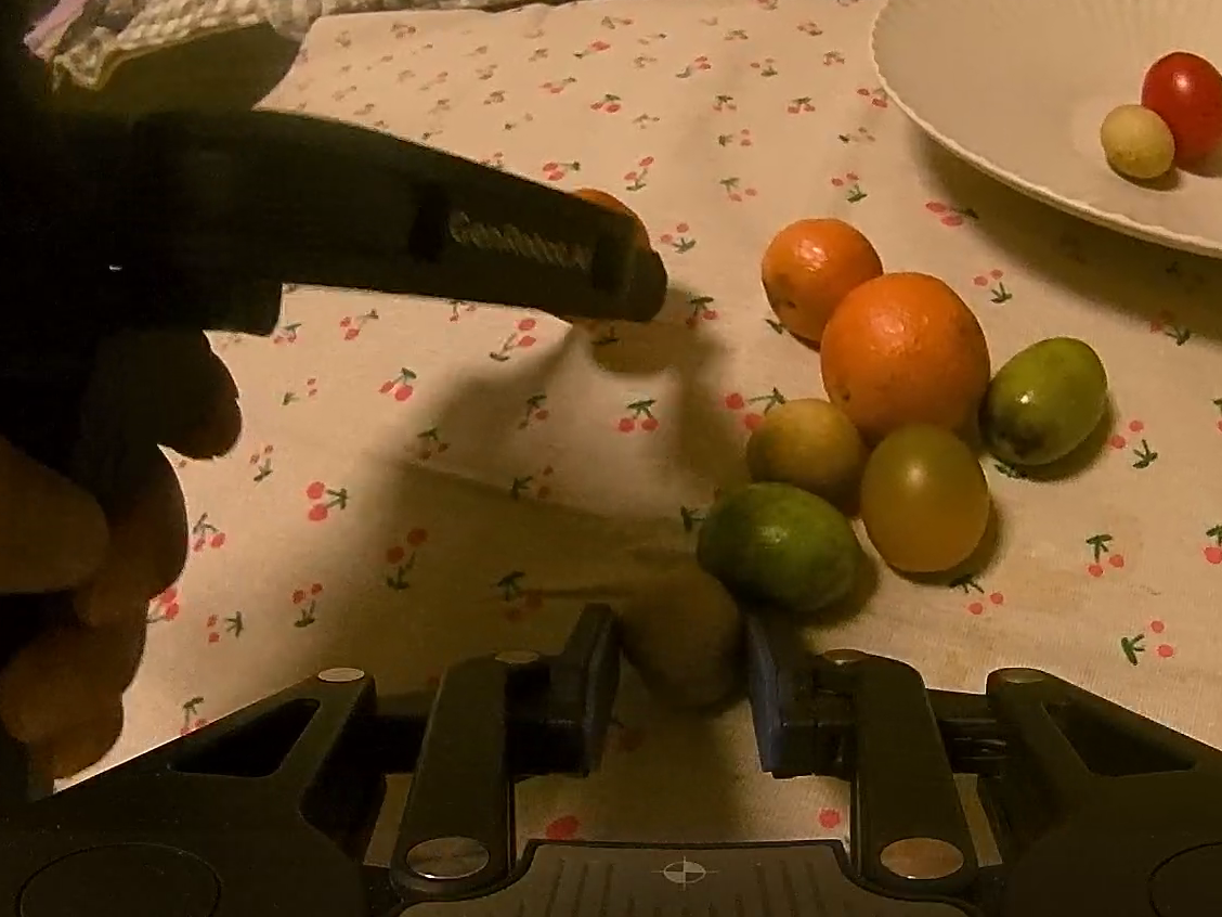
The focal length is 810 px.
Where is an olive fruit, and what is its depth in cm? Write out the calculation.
Position in the image: (925, 498)
Opposite edges: (925, 424), (925, 575)
Span in the image = 575 − 424 = 151 px
Real span ≈ 3.2 cm
Depth = focal length × real span ÷ span in the image = 810 × 3.2 ÷ 151 = 17.2 cm
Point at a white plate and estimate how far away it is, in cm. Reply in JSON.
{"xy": [990, 37], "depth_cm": 27.1}
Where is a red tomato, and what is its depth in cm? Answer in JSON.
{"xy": [1187, 102], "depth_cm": 22.2}
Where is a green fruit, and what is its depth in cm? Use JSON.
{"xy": [779, 546], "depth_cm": 15.9}
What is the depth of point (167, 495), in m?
0.110
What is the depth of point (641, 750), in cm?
16.1
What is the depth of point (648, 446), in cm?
21.1
